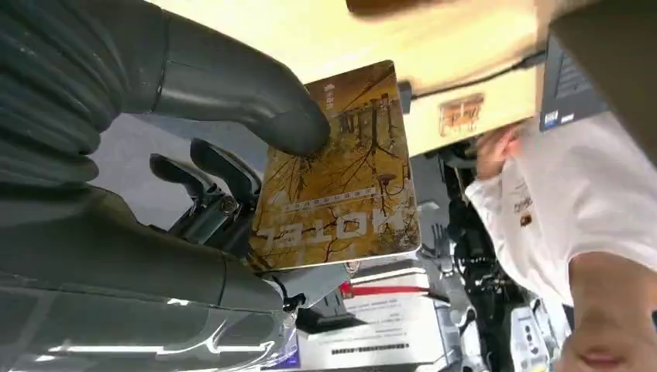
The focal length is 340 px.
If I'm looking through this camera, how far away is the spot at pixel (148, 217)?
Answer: Roughly 2.89 meters from the viewpoint.
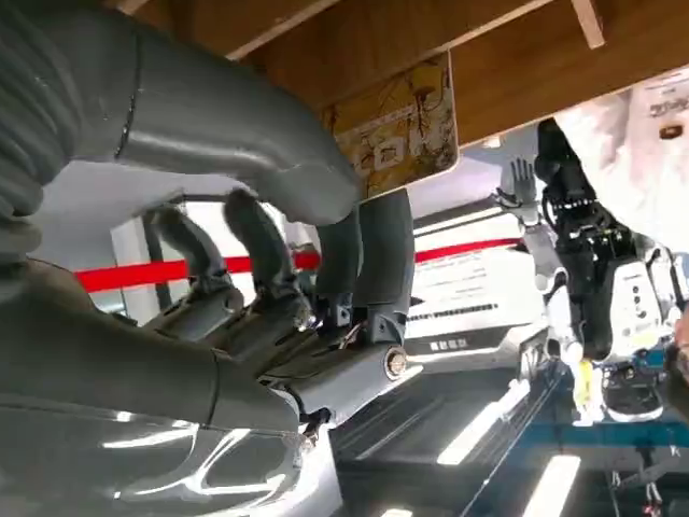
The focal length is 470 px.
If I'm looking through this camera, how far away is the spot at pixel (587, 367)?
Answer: Roughly 1.87 meters from the viewpoint.
